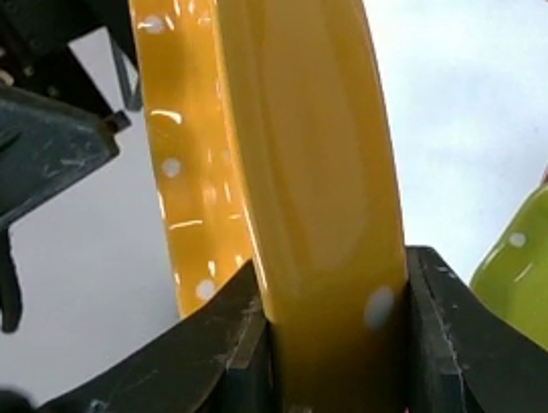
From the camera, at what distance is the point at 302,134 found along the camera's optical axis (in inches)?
4.38

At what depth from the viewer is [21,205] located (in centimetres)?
26.7

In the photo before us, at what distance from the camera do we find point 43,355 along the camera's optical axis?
90.8 centimetres

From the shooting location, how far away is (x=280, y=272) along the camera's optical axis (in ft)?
0.359

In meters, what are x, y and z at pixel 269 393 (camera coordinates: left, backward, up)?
(0.000, -0.110, -0.025)

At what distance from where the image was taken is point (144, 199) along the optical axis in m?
0.915

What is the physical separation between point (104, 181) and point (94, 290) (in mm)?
123

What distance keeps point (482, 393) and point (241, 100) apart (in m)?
0.052

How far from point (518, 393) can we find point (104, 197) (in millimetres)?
848

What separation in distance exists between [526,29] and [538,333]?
168 millimetres

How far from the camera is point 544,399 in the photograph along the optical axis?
7.3 cm

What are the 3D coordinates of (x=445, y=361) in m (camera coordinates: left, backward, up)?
(-0.019, -0.088, -0.017)

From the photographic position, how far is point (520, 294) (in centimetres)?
35.3

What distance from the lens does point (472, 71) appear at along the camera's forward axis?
0.461 metres

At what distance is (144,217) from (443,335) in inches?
33.08

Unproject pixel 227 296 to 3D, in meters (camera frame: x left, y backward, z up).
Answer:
(0.006, -0.113, -0.012)

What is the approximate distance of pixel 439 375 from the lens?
8.4 centimetres
